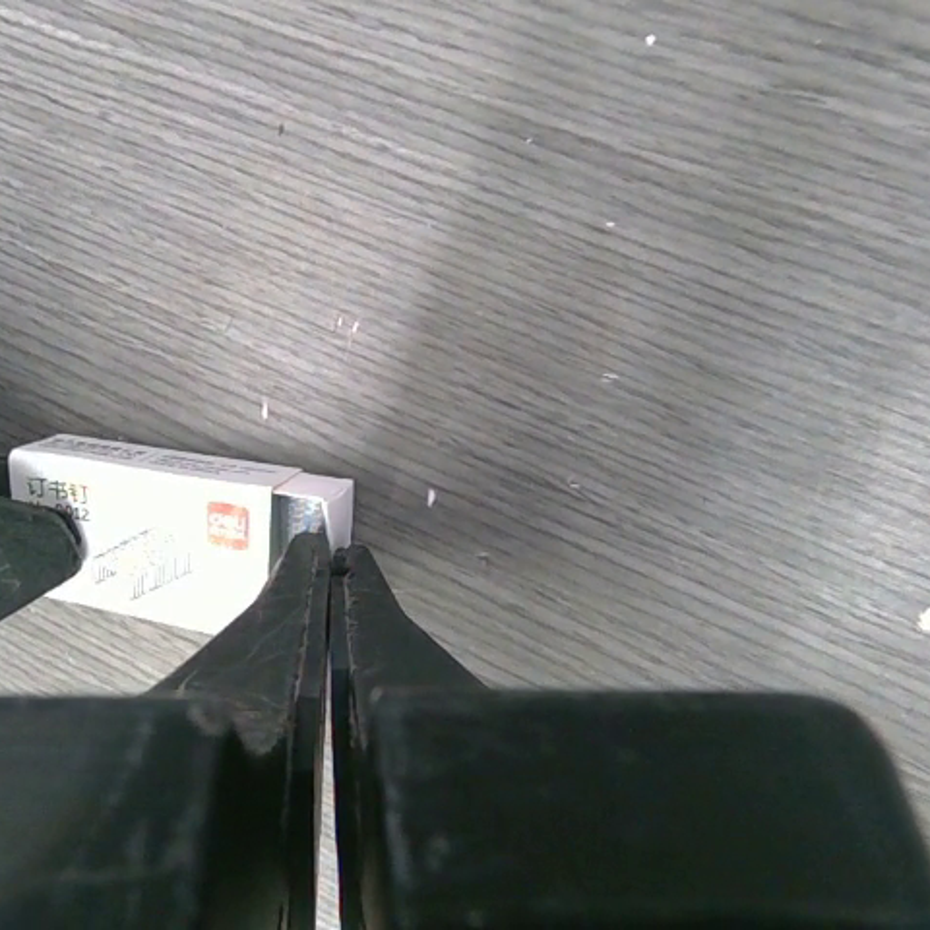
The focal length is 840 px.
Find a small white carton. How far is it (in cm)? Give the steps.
Location: (190, 518)
Edges: (161, 622), (186, 453)
Apparent size = sqrt((186 - 161)^2 + (622 - 453)^2) = 171 px
Real size ≈ 3.3 cm
Depth = focal length * real size / apparent size = 840 * 3.3 / 171 = 16.2 cm
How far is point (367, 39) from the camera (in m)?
0.133
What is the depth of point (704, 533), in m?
0.135
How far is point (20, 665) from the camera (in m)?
0.195
